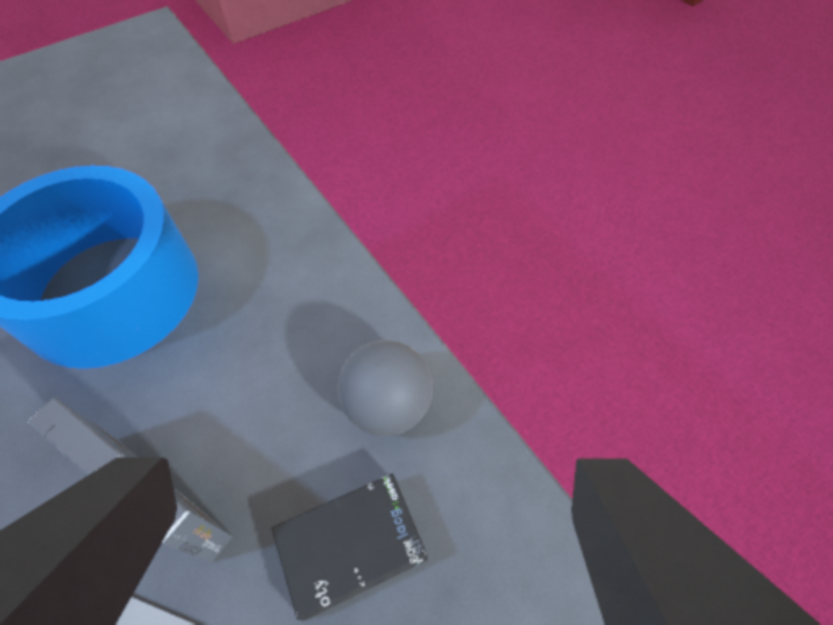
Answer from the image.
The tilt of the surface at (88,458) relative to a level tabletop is 1°.
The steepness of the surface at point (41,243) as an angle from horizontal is 90°.
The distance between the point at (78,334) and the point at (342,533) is 15.1 cm.
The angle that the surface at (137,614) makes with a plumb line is 90°.
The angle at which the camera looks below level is 58°.
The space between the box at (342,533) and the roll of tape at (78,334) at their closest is 12.0 cm.
